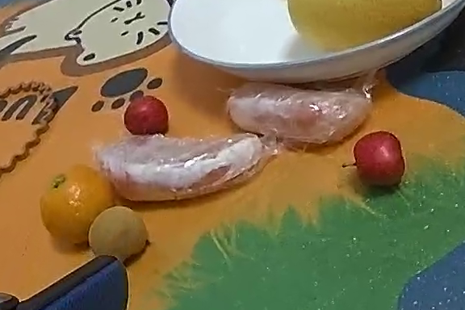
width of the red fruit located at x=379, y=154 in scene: 2 centimetres.
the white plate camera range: 40 centimetres.
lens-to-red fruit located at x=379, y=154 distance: 26 centimetres.
